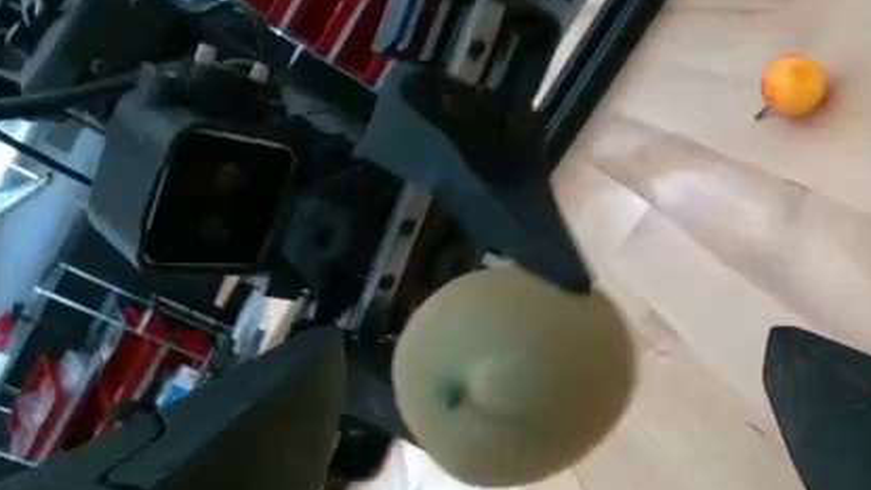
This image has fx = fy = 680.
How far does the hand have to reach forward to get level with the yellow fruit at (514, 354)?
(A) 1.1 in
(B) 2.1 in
A
